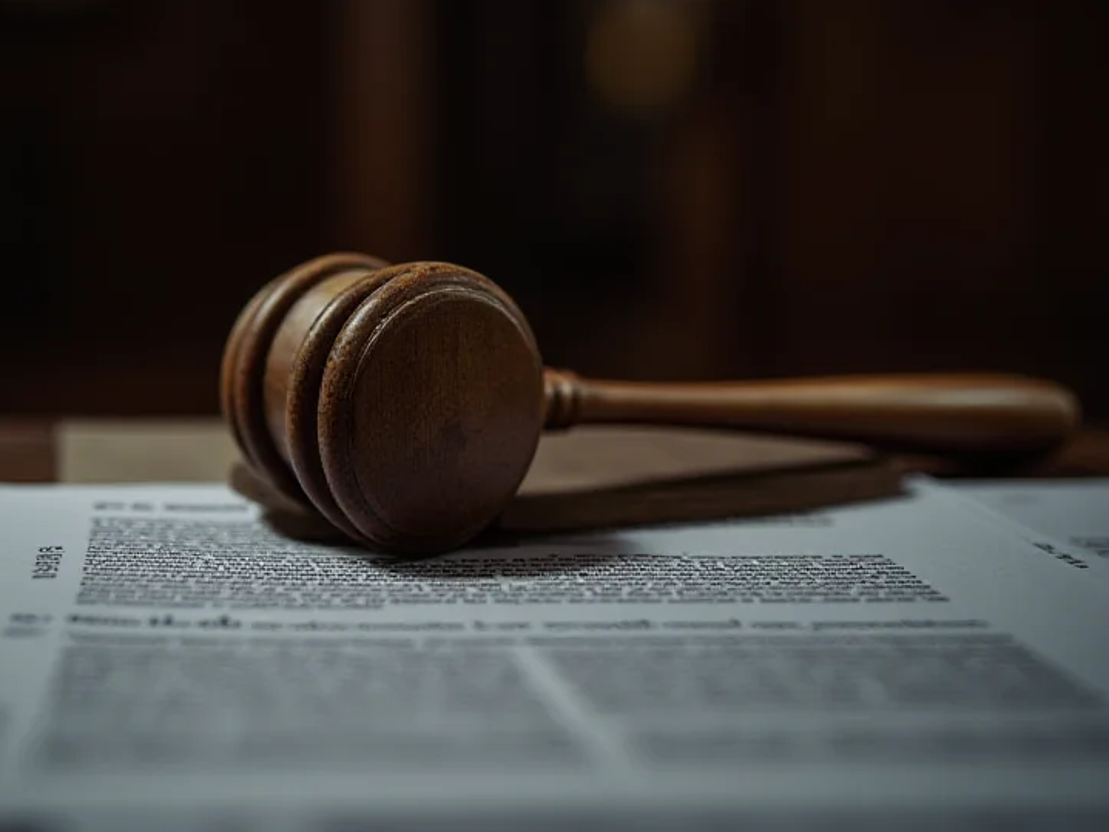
At what distance from the camera does the gavel handle at pixel x=841, y=409 appear in centimetres?
Close to 66.5cm.
